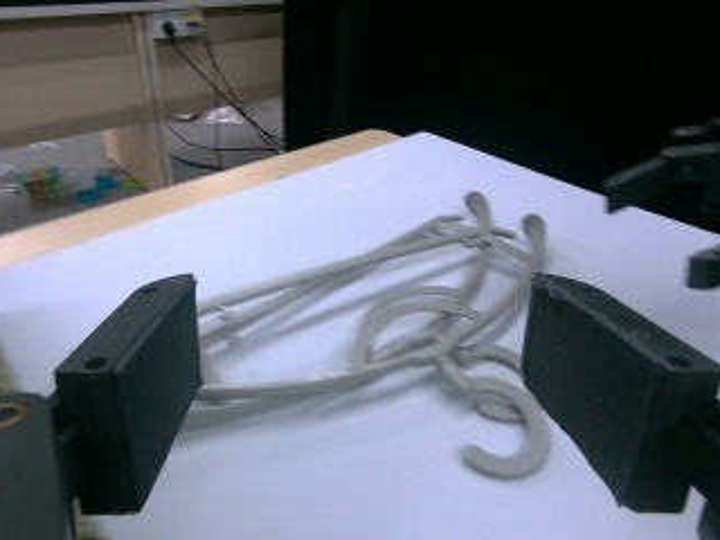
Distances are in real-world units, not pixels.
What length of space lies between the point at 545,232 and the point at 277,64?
1.65 m

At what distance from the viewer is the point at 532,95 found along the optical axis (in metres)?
1.11

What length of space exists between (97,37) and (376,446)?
161.4cm

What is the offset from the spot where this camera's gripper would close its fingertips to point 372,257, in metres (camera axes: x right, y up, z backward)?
(0.009, 0.019, -0.325)

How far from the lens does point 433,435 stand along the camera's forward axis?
30.3 cm

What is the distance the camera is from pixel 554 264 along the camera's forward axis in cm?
47.2

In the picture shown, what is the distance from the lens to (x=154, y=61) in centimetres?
154.8

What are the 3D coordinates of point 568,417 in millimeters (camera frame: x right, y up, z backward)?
(37, -27, -91)

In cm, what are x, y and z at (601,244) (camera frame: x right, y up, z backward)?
(24.3, 2.6, -50.9)

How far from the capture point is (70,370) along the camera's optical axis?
6.3cm

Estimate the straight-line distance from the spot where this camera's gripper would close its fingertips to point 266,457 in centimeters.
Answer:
20.0

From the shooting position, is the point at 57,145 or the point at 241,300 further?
the point at 57,145

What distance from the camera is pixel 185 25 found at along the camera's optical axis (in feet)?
5.11

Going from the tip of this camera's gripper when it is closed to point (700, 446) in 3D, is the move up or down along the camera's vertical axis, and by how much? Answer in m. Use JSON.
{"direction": "down", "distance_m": 0.017}

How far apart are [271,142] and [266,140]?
0.04m

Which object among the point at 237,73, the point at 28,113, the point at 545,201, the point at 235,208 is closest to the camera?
the point at 235,208

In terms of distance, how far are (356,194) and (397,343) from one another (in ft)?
0.80

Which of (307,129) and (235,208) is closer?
(235,208)

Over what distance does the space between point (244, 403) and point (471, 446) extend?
0.464ft

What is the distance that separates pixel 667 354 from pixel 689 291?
456 mm

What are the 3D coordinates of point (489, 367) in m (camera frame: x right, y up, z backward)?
(0.092, -0.070, -0.356)

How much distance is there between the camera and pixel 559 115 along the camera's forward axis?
107.6cm

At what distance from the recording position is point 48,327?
1.128 ft

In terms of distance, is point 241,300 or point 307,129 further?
point 307,129

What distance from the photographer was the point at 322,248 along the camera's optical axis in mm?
463

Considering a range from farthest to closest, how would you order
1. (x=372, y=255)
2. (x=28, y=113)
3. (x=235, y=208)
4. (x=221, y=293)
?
(x=28, y=113) → (x=235, y=208) → (x=372, y=255) → (x=221, y=293)

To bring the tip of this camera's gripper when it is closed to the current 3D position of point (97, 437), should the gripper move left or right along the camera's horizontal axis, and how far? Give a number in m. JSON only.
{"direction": "left", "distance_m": 0.038}
